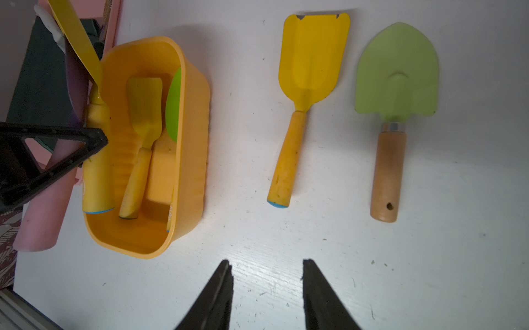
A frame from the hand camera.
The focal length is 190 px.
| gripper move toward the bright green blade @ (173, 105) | left: 5.1 in, then up: 1.6 in, then forward: 8.0 in |
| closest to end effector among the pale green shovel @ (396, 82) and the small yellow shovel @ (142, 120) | the pale green shovel |
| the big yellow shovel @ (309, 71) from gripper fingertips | 7.8 in |
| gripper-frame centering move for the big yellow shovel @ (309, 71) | right: 2.0 in, then up: 3.2 in |
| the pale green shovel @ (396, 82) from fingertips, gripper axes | right: 5.1 in, then up: 2.9 in, then forward: 5.4 in |
